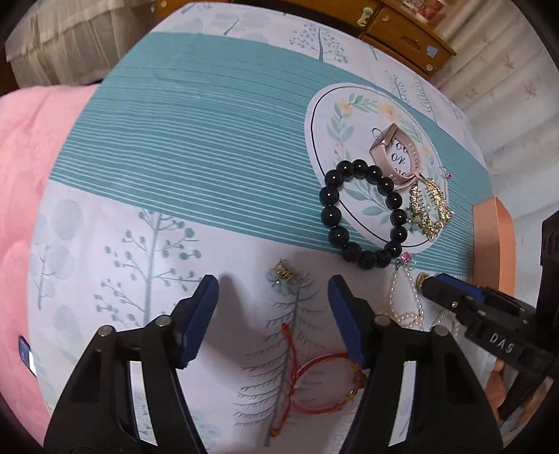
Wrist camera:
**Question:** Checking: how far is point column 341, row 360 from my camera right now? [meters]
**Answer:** 0.137m

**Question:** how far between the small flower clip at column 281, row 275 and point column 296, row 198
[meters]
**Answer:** 0.058m

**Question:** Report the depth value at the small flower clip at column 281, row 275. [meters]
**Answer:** 0.144m

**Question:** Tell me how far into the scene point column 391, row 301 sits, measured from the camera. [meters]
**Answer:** 0.157m

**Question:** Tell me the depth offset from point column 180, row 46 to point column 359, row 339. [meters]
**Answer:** -0.110m

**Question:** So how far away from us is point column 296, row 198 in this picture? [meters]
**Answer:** 0.160m

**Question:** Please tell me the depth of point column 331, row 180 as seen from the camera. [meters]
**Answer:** 0.159m

